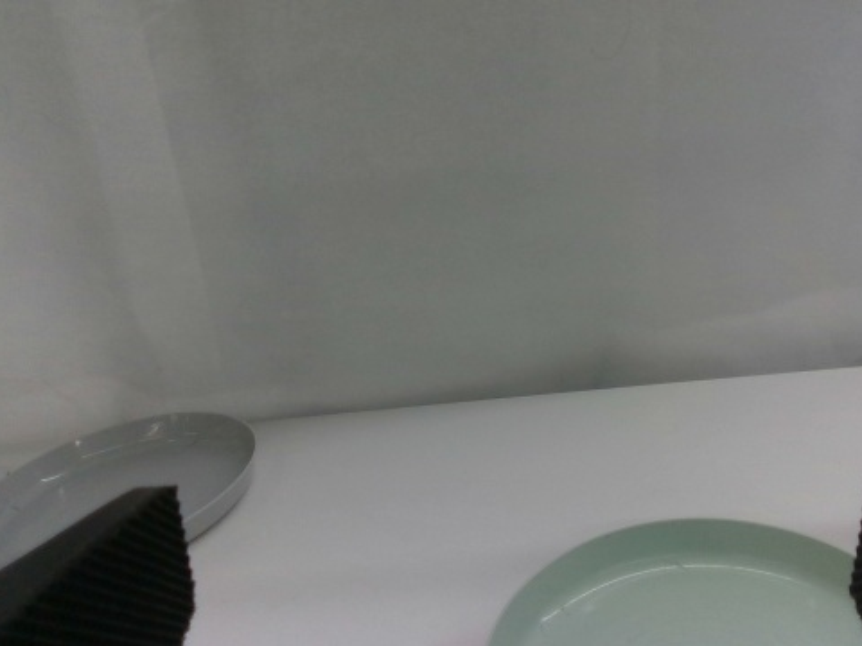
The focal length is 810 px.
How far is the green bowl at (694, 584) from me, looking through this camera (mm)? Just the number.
396
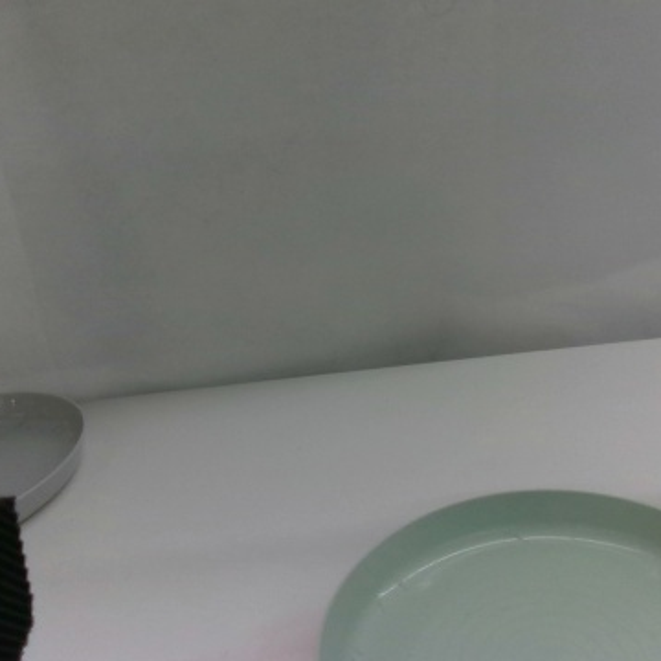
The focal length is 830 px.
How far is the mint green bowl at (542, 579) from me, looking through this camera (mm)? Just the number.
380
